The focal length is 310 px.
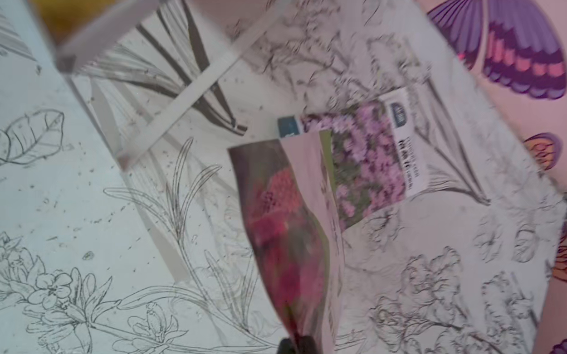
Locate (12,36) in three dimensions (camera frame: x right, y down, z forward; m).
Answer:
(-0.181, -0.088, 0.214)

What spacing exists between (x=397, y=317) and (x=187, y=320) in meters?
0.210

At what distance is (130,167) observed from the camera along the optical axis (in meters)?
0.232

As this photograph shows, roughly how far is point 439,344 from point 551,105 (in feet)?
1.134

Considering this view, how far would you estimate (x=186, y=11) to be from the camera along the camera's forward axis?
0.265 metres

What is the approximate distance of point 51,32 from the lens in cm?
8.0

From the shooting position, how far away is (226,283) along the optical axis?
0.812ft

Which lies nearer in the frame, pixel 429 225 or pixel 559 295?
pixel 429 225

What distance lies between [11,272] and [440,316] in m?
0.385

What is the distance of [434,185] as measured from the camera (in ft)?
1.173

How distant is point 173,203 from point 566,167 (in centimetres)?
58.5

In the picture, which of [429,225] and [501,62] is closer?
[429,225]

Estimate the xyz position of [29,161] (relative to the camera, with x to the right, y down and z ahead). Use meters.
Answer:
(-0.167, -0.009, 0.209)

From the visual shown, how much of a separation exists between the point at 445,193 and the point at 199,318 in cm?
30.2

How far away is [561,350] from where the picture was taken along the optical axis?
1.332ft

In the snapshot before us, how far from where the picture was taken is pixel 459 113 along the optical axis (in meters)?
0.393

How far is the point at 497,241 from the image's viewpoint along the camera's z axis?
391 millimetres

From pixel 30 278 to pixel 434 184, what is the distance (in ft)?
1.251

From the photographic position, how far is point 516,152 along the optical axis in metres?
0.433

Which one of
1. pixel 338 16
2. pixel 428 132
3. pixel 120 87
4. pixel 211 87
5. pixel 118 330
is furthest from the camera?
pixel 428 132

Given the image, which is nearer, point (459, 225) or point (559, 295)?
point (459, 225)

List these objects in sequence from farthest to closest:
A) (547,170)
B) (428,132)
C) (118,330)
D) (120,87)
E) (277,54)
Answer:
(547,170) → (428,132) → (277,54) → (120,87) → (118,330)

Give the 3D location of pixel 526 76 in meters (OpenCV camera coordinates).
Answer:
(0.333, -0.127, 0.406)
